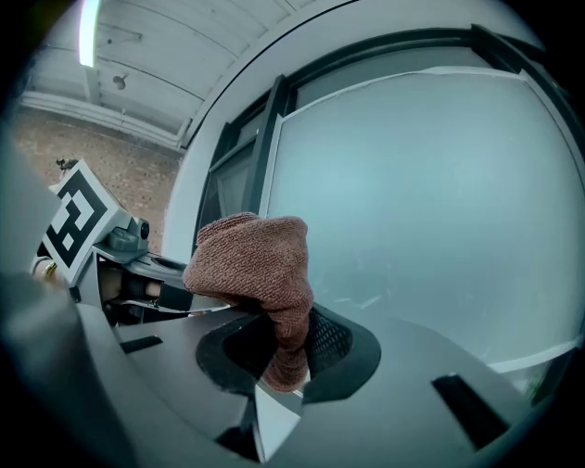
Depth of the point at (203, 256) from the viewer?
74 mm.
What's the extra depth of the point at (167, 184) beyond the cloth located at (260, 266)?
1603 mm.
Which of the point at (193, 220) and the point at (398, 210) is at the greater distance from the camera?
The point at (193, 220).
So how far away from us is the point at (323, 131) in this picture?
594 mm.
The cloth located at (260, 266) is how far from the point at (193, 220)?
1497 mm.
